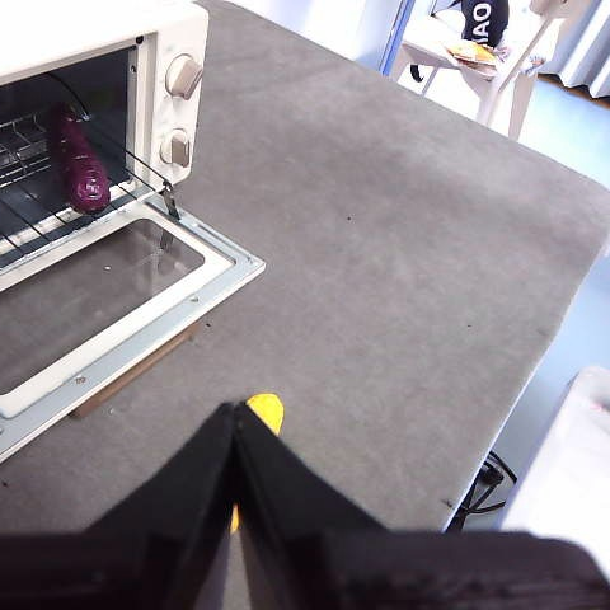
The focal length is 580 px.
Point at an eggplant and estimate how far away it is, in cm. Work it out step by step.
Position in the image: (79, 162)
Opposite edges: (54, 168), (94, 152)
Size in pixels = sqrt((94 - 54)**2 + (168 - 152)**2) = 43 px
True size ~ 4.0 cm
Distance from the camera = focal length * true size / size in pixels = 580 * 4.0 / 43 = 54.0 cm
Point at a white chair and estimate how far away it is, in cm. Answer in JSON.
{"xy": [505, 95], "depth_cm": 187.1}
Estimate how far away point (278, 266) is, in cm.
60.6
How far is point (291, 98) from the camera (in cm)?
85.6
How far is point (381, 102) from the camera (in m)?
0.894
